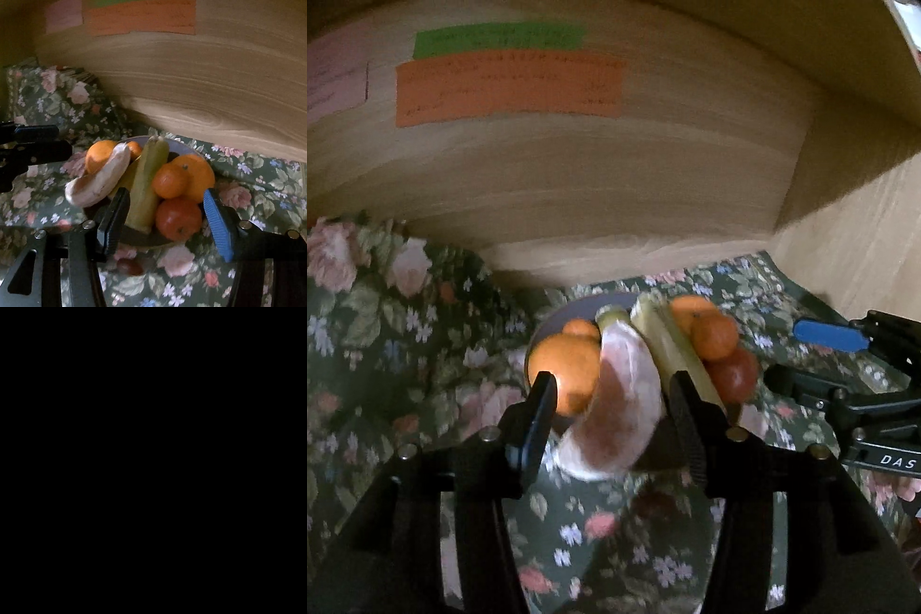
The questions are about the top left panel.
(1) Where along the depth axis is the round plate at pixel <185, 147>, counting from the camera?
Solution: about 0.284 meters
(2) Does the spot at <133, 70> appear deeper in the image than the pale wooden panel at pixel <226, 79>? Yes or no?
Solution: yes
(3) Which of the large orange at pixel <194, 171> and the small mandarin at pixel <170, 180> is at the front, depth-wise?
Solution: the small mandarin
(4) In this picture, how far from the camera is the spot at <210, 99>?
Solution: about 0.273 meters
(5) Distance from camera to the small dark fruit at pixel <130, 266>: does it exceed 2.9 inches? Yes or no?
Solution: yes
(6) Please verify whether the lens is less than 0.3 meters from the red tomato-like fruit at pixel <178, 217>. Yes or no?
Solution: yes
